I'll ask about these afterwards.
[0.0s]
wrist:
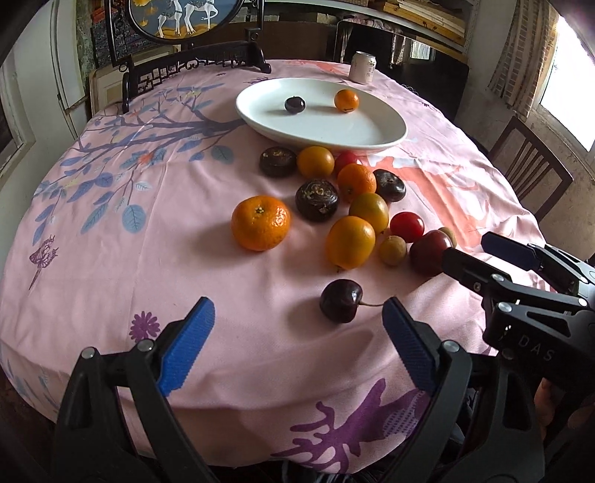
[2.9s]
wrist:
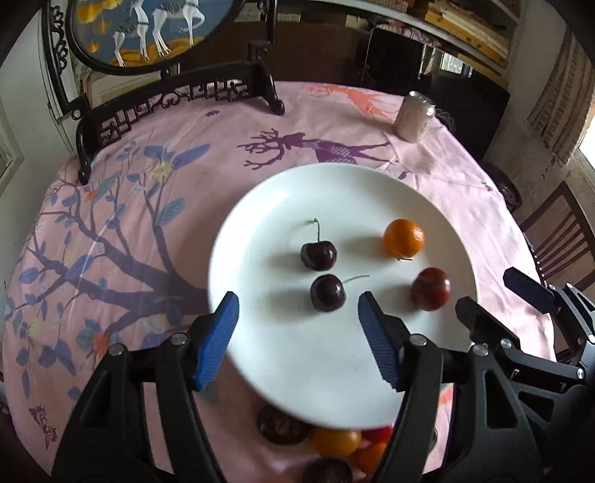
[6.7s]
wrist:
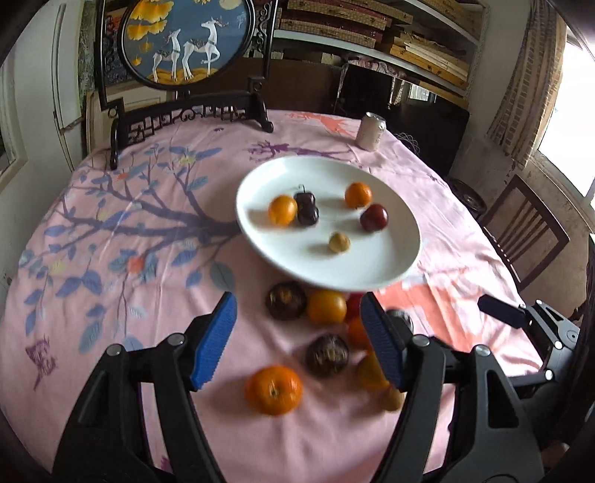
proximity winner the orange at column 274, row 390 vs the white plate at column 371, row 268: The orange
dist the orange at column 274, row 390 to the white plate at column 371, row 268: 183mm
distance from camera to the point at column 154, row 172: 341mm
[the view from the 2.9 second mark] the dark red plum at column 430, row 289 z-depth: 170mm
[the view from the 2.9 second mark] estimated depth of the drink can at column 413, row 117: 331mm
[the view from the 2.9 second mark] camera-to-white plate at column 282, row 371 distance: 147mm
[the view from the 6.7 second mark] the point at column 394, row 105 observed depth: 1056mm
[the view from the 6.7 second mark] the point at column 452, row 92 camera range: 1090mm
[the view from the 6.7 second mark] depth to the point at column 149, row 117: 379mm
